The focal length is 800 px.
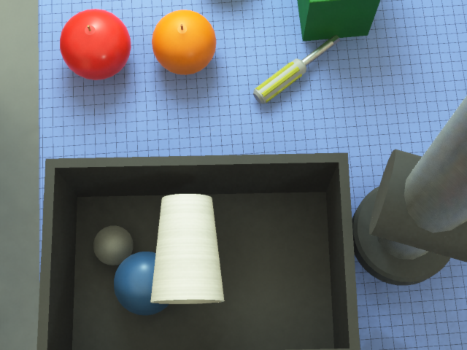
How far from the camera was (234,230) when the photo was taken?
89.5 cm

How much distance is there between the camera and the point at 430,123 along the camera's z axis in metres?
0.932

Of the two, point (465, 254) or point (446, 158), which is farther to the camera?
point (465, 254)

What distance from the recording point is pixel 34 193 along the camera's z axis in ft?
5.713

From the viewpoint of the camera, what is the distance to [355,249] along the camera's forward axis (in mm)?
870

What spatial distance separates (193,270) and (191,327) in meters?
0.123

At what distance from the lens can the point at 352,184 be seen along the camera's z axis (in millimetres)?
912

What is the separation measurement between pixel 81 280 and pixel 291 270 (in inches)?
9.09

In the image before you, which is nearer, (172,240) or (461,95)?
(172,240)

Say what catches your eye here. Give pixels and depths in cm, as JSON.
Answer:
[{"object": "screwdriver", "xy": [290, 74], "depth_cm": 92.6}, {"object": "ball", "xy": [137, 284], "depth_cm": 81.3}]

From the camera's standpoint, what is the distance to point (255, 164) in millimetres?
796

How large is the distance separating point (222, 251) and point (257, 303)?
70mm

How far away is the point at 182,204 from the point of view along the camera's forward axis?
0.788m

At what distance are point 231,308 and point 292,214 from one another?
0.125 meters

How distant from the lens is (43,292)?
760 mm

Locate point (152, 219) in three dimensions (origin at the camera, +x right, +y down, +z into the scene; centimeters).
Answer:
(-9.0, 5.0, 89.8)

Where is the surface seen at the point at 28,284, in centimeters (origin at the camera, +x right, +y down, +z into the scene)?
(-43.2, 22.9, 168.8)

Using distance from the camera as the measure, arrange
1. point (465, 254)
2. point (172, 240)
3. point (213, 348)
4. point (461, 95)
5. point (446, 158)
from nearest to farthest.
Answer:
point (446, 158)
point (465, 254)
point (172, 240)
point (213, 348)
point (461, 95)
